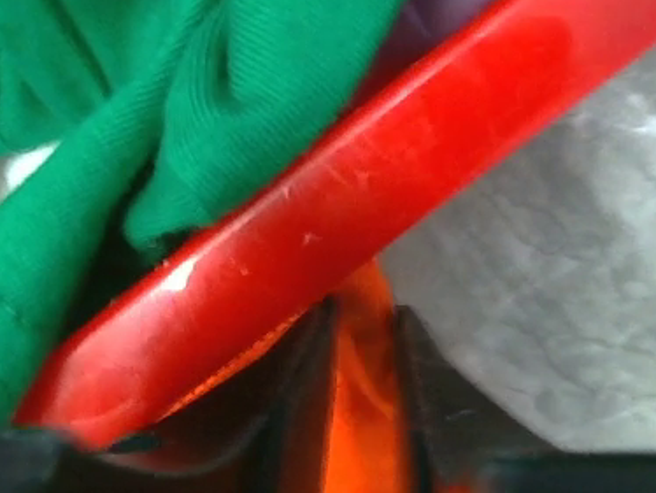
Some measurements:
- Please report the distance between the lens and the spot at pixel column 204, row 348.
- 3.2 inches
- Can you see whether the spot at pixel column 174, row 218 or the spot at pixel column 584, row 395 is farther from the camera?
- The spot at pixel column 584, row 395
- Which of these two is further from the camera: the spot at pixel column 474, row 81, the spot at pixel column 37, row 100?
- The spot at pixel column 37, row 100
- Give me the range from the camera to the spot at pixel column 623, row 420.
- 6.1 inches
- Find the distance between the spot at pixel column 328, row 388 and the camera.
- 5.4 inches
